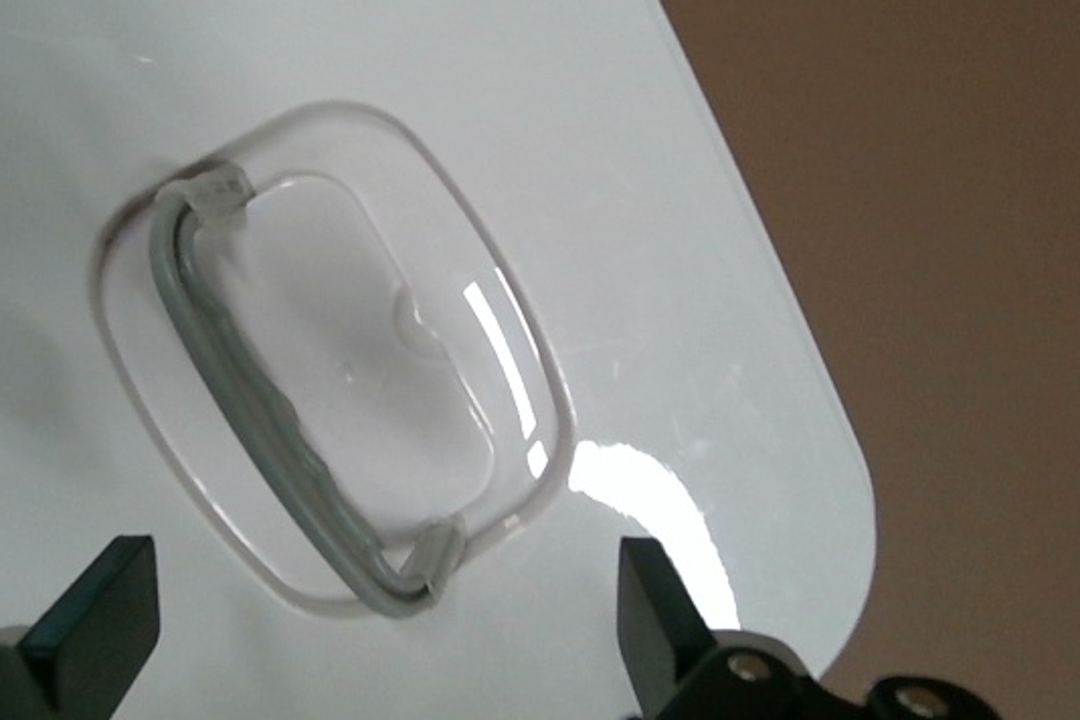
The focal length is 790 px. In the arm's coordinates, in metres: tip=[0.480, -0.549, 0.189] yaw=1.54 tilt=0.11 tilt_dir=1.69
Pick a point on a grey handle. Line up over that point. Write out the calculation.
Grey handle: pixel (278, 415)
Going straight down, the gripper lands at: (377, 473)
Error right in the image ≈ -0.029 m
Error up in the image ≈ 0.022 m
Image right, in the arm's axes = (cos(yaw), sin(yaw)) = (cos(1.54), sin(1.54)) = (0.031, 1.000)
Image up, in the arm's axes = (-sin(yaw), cos(yaw)) = (-1.000, 0.031)
Move = error right × image right + error up × image up = -0.029 × (0.031, 1.000) + 0.022 × (-1.000, 0.031) = (-0.023, -0.028) m
Goal = tip + move = (0.480, -0.549) + (-0.023, -0.028) = (0.457, -0.577) m
Length of the move = √((-0.023)² + (-0.028)²) = 0.036 m
Lined up to begin with (within 0.02 m)? 0.036 ≥ 0.02, so no
